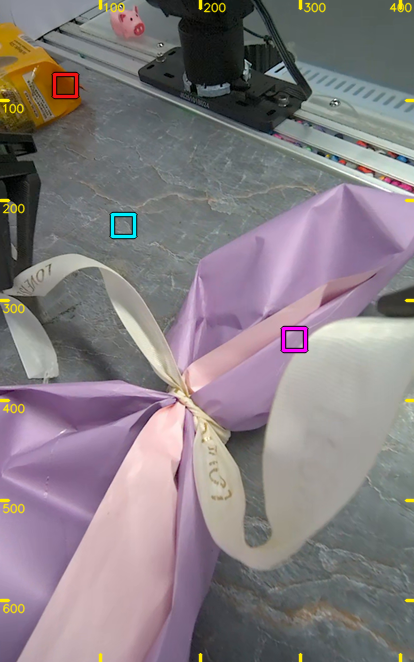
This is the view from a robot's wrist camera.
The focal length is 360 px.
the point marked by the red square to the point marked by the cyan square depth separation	3.2 inches
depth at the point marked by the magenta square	7.4 inches
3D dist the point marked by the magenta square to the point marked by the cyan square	8.2 inches
